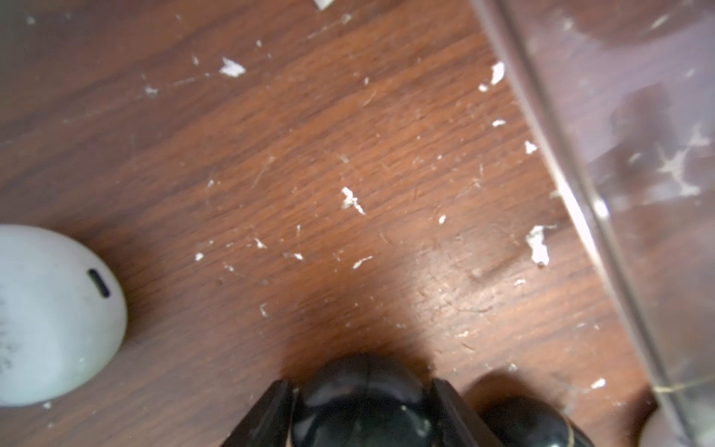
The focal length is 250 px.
**Question:** whether the black earphone case at [364, 398] is farther from the viewer than the surface at [592, 398]
Yes or no?
**Answer:** no

**Question:** i need the depth for the surface at [154, 222]
Measure in inches. Number only.
**Answer:** 3.1

**Question:** Range to the surface at [362, 365]? Measure in inches. Number only.
**Answer:** 3.3

**Question:** Camera distance of the surface at [309, 398]? Measure in inches. Number only.
**Answer:** 3.1

**Question:** From where this photo was taken, how far away is the surface at [168, 263]? Measure in inches. Number only.
**Answer:** 3.2

**Question:** What's the z-distance of the surface at [65, 221] from the camera? Measure in inches. Number only.
**Answer:** 3.0

**Question:** Depth estimate for the surface at [486, 237], please. Measure in inches. Number only.
**Answer:** 3.5

